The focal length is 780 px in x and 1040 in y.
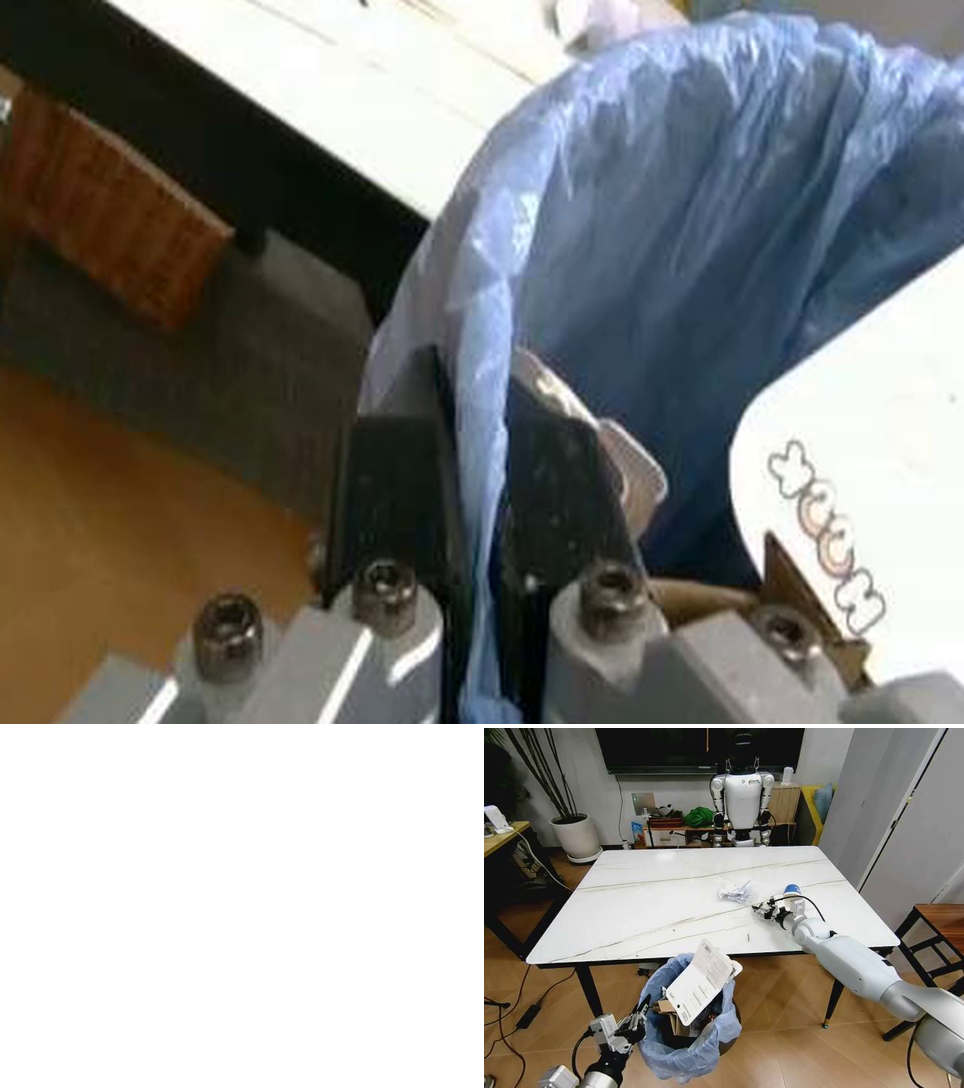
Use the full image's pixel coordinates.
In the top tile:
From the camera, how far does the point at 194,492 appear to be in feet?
3.728

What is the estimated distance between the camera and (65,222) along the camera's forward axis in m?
1.017

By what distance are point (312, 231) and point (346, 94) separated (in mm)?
57

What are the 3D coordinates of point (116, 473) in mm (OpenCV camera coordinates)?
(-526, 120, 1061)

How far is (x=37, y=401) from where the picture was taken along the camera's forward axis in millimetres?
1035

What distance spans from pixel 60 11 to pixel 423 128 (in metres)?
0.167

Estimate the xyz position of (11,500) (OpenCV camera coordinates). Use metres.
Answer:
(-0.611, 0.134, 0.938)

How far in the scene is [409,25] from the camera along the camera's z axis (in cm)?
44.2

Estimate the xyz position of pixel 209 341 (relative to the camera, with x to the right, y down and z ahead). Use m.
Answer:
(-0.424, -0.023, 1.171)

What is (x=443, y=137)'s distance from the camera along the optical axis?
0.389 metres

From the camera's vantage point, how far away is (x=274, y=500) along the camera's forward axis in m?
1.228

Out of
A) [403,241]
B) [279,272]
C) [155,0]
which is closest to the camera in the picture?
[155,0]

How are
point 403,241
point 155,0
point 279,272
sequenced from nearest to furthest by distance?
1. point 155,0
2. point 403,241
3. point 279,272

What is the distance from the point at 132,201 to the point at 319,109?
0.806 metres

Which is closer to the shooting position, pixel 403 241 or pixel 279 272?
pixel 403 241

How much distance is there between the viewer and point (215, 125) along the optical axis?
11.56 inches

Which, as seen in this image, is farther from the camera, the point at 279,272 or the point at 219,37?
the point at 279,272

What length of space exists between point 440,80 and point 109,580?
0.792m

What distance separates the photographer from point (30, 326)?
103.9 centimetres

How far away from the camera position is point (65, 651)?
2.924ft

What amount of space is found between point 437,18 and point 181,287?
734 mm

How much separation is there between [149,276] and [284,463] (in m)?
0.307
